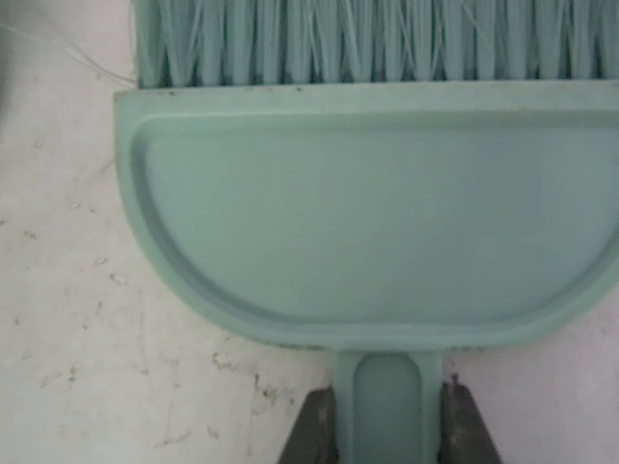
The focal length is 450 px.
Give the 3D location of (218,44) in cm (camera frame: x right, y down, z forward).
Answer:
(-2.1, -4.2, 10.6)

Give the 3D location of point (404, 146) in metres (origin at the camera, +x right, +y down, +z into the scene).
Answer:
(0.021, -0.018, 0.096)

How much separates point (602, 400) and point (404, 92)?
76 mm

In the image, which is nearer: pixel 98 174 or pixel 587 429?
pixel 587 429

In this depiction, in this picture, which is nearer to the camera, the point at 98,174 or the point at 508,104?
the point at 508,104

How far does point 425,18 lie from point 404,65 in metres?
0.01

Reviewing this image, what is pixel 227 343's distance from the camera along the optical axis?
0.367 ft

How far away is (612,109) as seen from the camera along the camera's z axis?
0.08 m

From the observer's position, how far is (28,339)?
12.2cm

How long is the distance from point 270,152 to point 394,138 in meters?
0.03

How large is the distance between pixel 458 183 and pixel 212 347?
0.07m

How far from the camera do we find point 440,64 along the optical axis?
0.311 feet

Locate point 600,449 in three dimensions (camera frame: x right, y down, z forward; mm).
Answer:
(62, 43, 95)

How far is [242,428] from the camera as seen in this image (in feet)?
0.37

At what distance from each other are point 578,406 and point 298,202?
0.242 ft

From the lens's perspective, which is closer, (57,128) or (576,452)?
(576,452)

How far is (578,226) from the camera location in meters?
0.09

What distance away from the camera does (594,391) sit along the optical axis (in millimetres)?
95

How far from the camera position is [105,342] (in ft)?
0.39

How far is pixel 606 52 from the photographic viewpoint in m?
0.09

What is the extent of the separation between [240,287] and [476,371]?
0.06 metres
